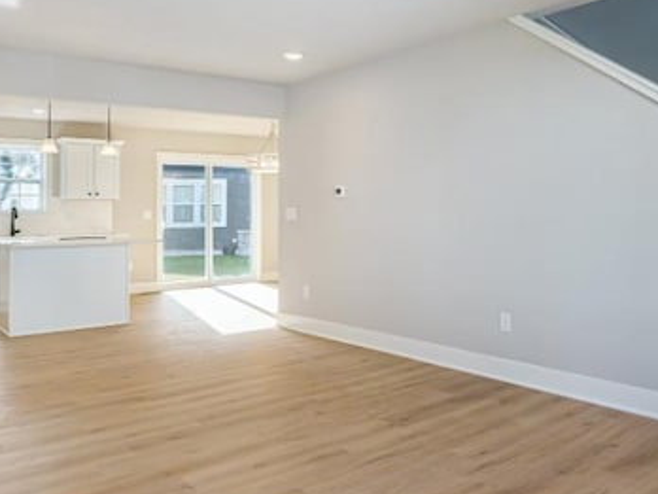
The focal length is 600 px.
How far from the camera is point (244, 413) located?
142 inches

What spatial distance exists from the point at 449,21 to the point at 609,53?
6.33ft

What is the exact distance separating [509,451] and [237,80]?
419 centimetres

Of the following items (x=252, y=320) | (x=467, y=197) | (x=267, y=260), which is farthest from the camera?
(x=267, y=260)

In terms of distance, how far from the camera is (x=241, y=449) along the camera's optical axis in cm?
308

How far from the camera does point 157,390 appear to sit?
4062 millimetres

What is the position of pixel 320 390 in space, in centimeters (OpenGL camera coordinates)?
(-6, -96, -410)

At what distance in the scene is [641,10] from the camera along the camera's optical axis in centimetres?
504

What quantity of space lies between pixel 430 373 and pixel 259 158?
406 cm

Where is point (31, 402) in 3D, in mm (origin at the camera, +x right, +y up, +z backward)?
(-1879, -973, -3763)

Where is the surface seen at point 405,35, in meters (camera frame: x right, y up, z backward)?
(0.56, 1.57, -4.45)

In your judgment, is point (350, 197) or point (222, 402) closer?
point (222, 402)

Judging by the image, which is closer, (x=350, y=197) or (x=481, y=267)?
(x=481, y=267)

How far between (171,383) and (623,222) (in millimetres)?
3135

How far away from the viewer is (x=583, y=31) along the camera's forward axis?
17.5 feet

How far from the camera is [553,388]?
13.5 feet

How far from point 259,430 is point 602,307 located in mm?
2234

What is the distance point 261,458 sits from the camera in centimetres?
296

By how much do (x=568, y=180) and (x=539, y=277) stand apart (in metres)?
0.67

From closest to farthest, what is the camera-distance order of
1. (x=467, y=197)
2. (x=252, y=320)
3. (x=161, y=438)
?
(x=161, y=438) < (x=467, y=197) < (x=252, y=320)

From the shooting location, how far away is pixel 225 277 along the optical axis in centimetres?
976

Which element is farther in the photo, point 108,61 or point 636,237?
point 108,61

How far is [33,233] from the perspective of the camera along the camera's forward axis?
7.77m
